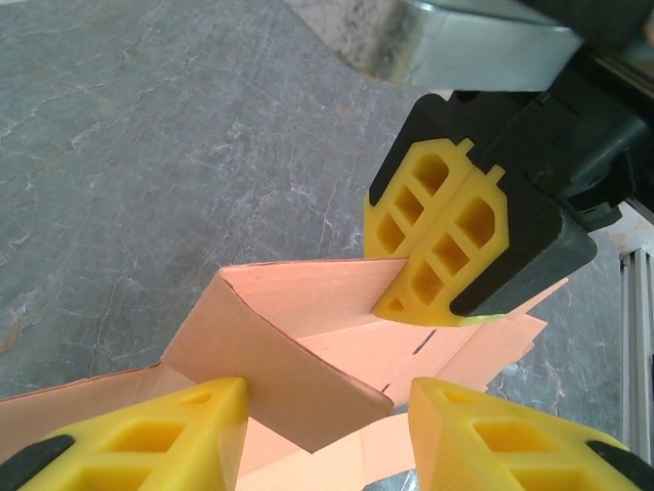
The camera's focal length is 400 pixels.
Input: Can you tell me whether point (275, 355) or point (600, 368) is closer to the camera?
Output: point (275, 355)
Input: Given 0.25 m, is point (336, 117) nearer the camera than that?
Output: Nope.
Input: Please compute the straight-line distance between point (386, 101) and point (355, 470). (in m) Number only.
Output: 0.452
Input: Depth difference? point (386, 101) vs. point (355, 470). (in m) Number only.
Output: 0.292
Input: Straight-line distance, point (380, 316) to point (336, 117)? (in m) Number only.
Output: 0.387
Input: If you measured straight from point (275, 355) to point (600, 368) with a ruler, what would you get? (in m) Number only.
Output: 0.490
